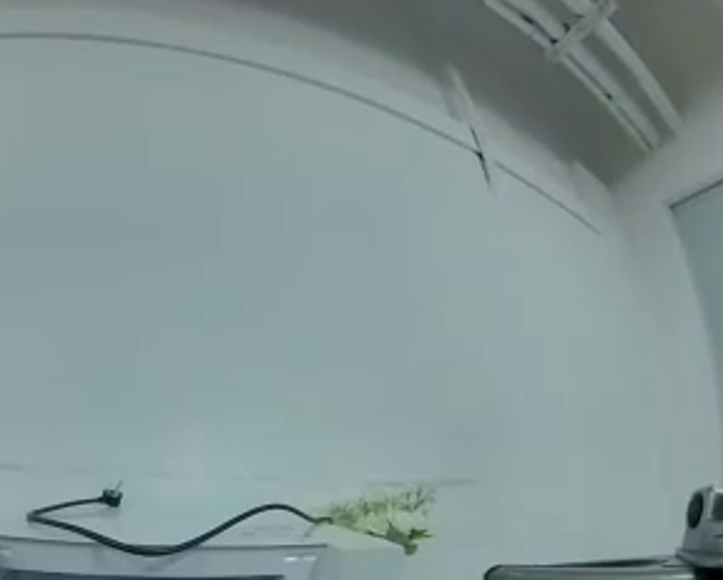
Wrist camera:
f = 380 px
Operator: Where along the depth axis is the surface at (355, 244), counting from the camera? (Unit: millimeters) Leave out the unit.
Robot: 1001
Operator: how far away is the surface at (259, 259) from the camera in this shot
(Unit: millimeters) Leave out the unit.
Robot: 825
Operator: Estimate the depth separation of the surface at (535, 397) relative to the surface at (43, 171). (Unit: millimeters) Leave out the unit.
Robot: 548
Operator: Tell me how far it is between the surface at (535, 397) and the surface at (43, 171). (Unit: millimeters) Leave out the unit.
Robot: 1439
Operator: Estimate the camera's range to the surface at (352, 244). (Unit: millimeters) Leave out the unit.
Robot: 996
